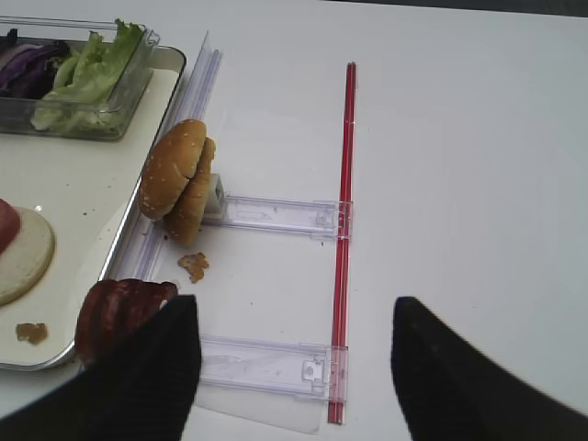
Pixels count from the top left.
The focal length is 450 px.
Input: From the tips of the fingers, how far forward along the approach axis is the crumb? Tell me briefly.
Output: I'd say 23.0 cm.
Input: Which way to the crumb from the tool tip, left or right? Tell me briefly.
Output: Going by the photo, left.
